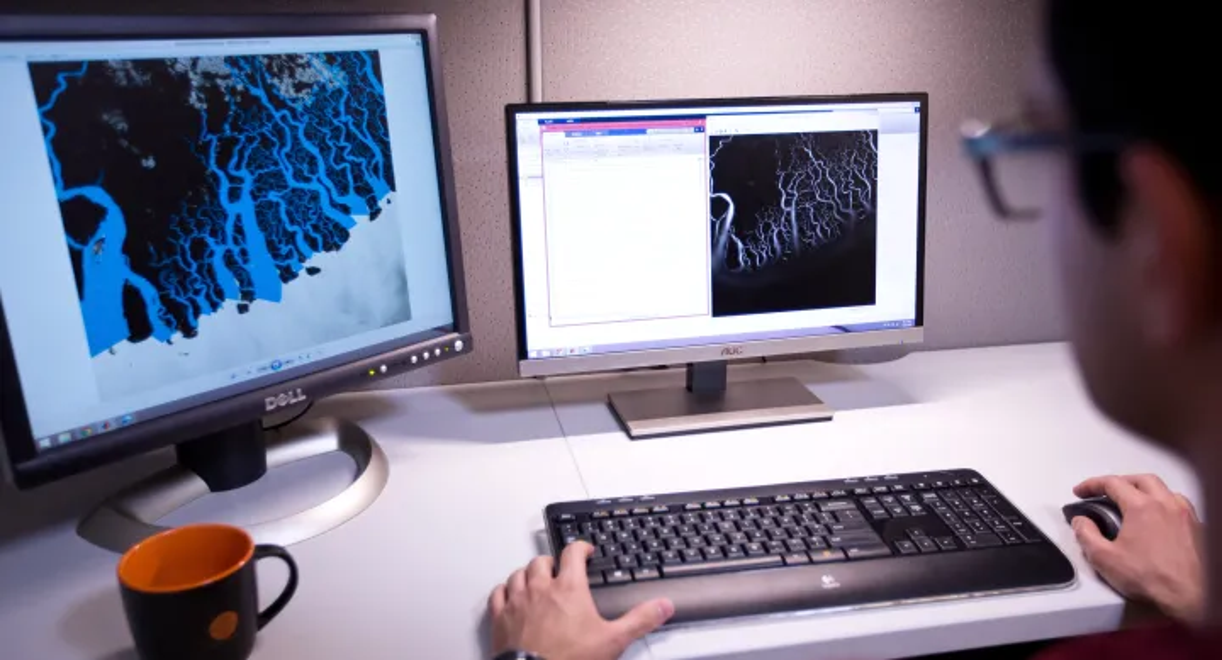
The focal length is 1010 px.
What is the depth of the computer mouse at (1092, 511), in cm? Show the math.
Endpoints: (1063, 505), (1120, 529)
Physical size ≈ 6.1 cm
Size in pixels = sqrt((1120 - 1063)^2 + (529 - 505)^2) = 62 px
Depth = focal length * physical size / size in pixels = 1010 * 6.1 / 62 = 99.4 cm
